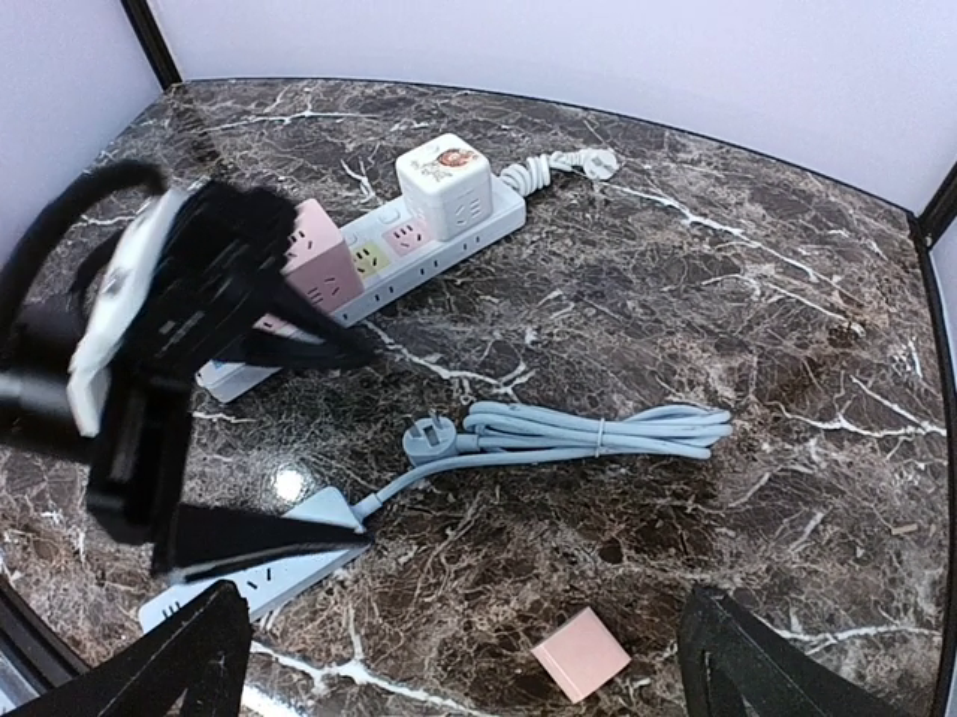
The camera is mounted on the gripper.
- The plug near (429, 436): left or right of the hand? Tell me briefly.
- Looks like left.
- What's the approach-axis offset to the plug near (429, 436) from the fingertips? No need to be exact. Tell me briefly.
- Roughly 8 inches.
- Estimate the left/right move needed to align the gripper with the white power strip near (277, 581). No need to be exact. Tell me briefly.
- 5 inches left, approximately.
